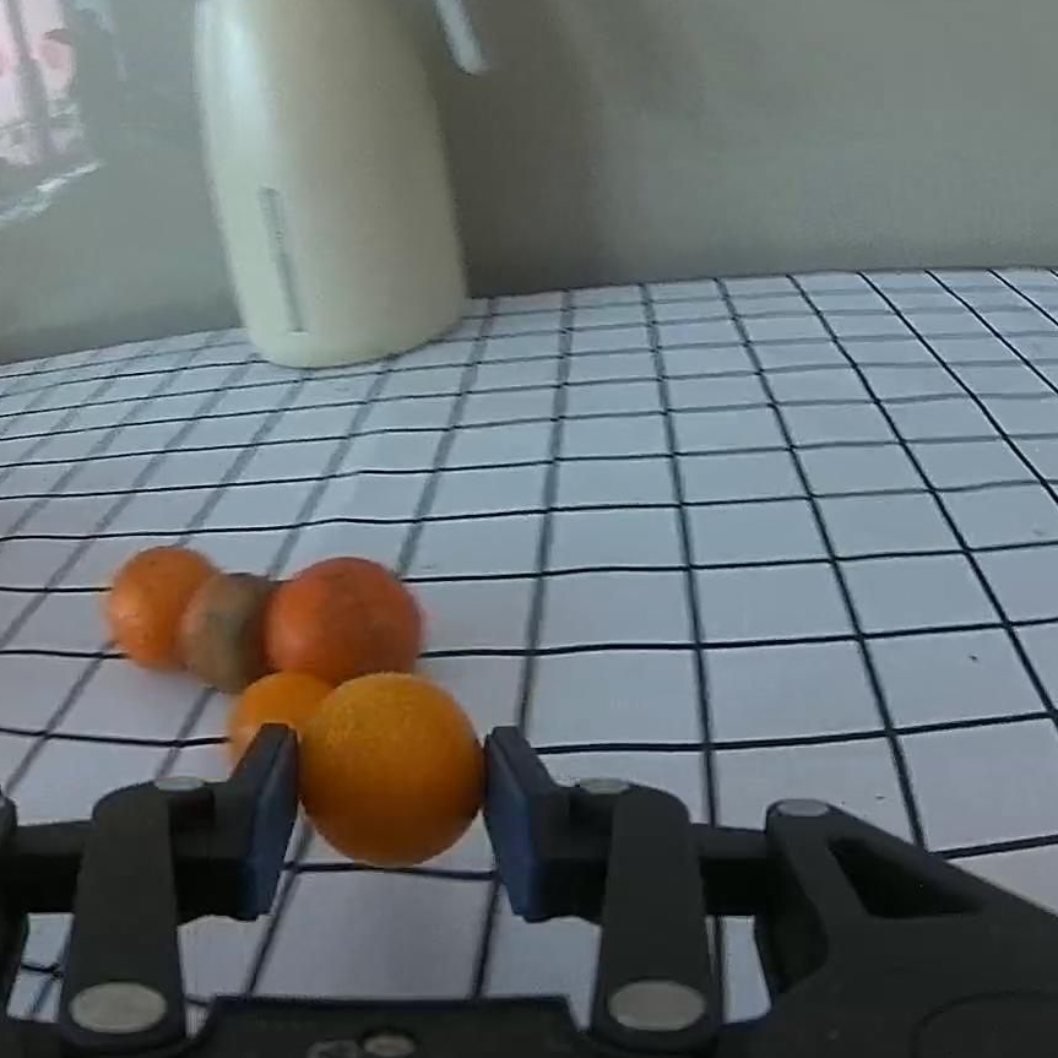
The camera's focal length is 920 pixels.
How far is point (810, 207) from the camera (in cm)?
51.7
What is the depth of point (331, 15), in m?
0.41
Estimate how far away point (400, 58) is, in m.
0.44
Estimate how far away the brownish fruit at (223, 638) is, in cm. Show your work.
Physical span: about 3.3 cm
Edges: (221, 689), (228, 572)
Span in pixels = sqrt((228 - 221)^2 + (689 - 572)^2) = 117 px
Depth = focal length * physical span / span in pixels = 920 * 3.3 / 117 = 25.9 cm
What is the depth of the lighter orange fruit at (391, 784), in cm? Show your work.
Physical span: about 2.9 cm
Edges: (391, 673), (391, 866)
Span in pixels = 866 - 673 = 193 px
Depth = focal length * physical span / span in pixels = 920 * 2.9 / 193 = 13.8 cm
